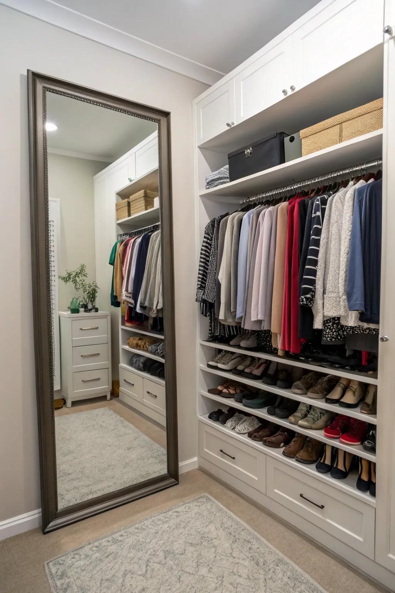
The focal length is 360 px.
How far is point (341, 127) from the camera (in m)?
1.647
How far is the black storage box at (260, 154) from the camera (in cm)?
207.6
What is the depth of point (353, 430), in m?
1.719
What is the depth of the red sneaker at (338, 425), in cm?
180.9
